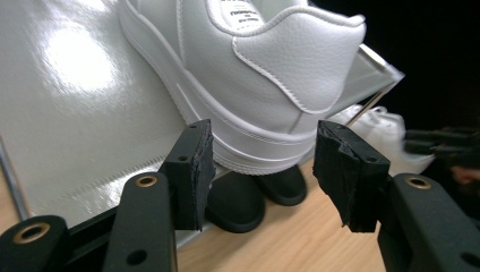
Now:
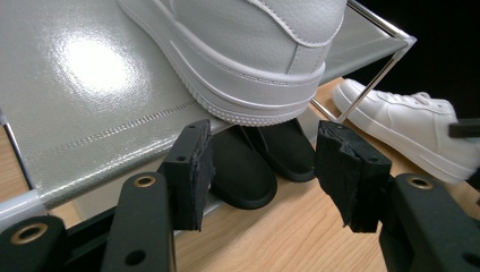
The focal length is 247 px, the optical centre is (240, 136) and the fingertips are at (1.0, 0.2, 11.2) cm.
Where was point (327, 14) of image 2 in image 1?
[331, 87]
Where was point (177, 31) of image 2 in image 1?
[185, 78]
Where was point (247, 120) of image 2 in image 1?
[248, 170]
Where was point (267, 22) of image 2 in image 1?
[276, 92]
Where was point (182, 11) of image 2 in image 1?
[193, 65]
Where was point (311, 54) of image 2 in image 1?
[313, 119]
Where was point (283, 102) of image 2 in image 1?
[282, 157]
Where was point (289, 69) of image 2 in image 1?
[292, 131]
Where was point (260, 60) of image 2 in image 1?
[266, 122]
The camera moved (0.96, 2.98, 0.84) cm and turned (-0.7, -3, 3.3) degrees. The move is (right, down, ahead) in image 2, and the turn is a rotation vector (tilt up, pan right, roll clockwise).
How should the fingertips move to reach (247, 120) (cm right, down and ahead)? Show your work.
Same point in image 1: (248, 170)
Lens distortion: small
Without the rotation = (248, 170) rotated by (0.7, 3, -3.3) degrees = (263, 166)
Disparity in y = 166 − 120 = 46 px
Pixels from centre = 166 − 136 = 30 px
Depth = (focal length × move down − pixels from centre × move ahead) ÷ disparity = (247 × 2.98 − 30 × 0.84) ÷ 46 = (736.06 − 25.2) ÷ 46 = 710.86 ÷ 46 = 15.5 cm
Right of the camera = (x − centre x) × depth ÷ focal length = (247 − 240) × 15.5 ÷ 247 = 0.4 cm
Down from the camera = (y − centre y) × depth ÷ focal length = (120 − 136) × 15.5 ÷ 247 = -1.0 cm
Offset = (right, down, depth) − fingertips = (0.4, -1.0, 15.5) − (1.0, 0.2, 11.2) = (-0.6, -1.2, 4.3) cm
Would closing now pinch that exact spot? no
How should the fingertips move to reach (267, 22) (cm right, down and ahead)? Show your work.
Same point in image 1: (276, 92)
Lens distortion: small
Without the rotation = (276, 92) rotated by (0.7, 3, -3.3) degrees = (287, 86)
Disparity in y = 86 − 22 = 64 px
Pixels from centre = 86 − 136 = -50 px
Depth = (focal length × move down − pixels from centre × move ahead) ÷ disparity = (247 × 2.98 − (-50) × 0.84) ÷ 64 = (736.06 − (-42)) ÷ 64 = 778.06 ÷ 64 = 12.2 cm
Right of the camera = (x − centre x) × depth ÷ focal length = (267 − 240) × 12.2 ÷ 247 = 1.3 cm
Down from the camera = (y − centre y) × depth ÷ focal length = (22 − 136) × 12.2 ÷ 247 = -5.6 cm
Offset = (right, down, depth) − fingertips = (1.3, -5.6, 12.2) − (1.0, 0.2, 11.2) = (0.3, -5.8, 1.0) cm
Would closing now pinch that exact spot? no
